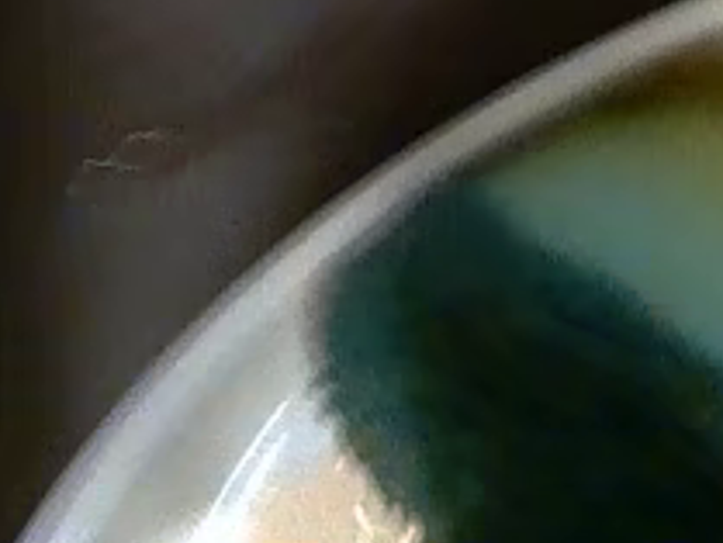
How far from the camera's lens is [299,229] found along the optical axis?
9.3 centimetres

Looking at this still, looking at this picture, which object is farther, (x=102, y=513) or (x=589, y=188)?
(x=102, y=513)

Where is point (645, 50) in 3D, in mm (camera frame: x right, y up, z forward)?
(22, 17, 84)

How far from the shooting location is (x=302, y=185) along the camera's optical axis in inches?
3.58

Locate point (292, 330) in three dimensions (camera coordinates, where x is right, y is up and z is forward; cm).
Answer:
(-0.5, -0.5, 9.7)

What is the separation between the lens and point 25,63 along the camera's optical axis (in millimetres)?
89

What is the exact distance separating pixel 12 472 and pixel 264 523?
2.2 cm

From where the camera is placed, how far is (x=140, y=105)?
89 mm

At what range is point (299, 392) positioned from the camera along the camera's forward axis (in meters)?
0.10

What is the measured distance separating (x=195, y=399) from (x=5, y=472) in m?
0.02

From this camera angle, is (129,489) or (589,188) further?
(129,489)

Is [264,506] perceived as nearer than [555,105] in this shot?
No

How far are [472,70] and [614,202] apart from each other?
0.02m

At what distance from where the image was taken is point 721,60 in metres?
0.09

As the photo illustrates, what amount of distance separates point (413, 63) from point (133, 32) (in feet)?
0.07

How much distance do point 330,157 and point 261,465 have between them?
0.03 m

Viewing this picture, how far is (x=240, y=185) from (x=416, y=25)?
1.9 centimetres

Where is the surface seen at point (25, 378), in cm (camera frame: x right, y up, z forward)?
(-2.8, -0.9, 10.2)

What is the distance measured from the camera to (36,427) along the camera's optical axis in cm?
10.4

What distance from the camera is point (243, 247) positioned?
0.09m

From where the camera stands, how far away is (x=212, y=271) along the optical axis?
0.10 m
